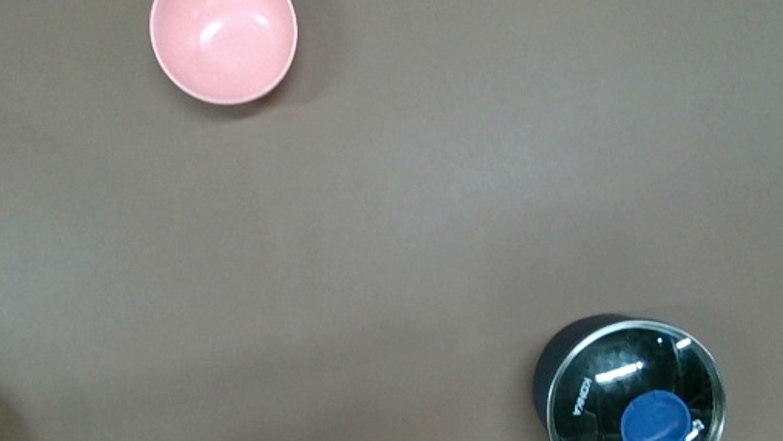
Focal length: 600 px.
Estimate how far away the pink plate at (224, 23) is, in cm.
56.3
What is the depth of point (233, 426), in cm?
64.2
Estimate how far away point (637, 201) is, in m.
0.631
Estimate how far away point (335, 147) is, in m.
0.618
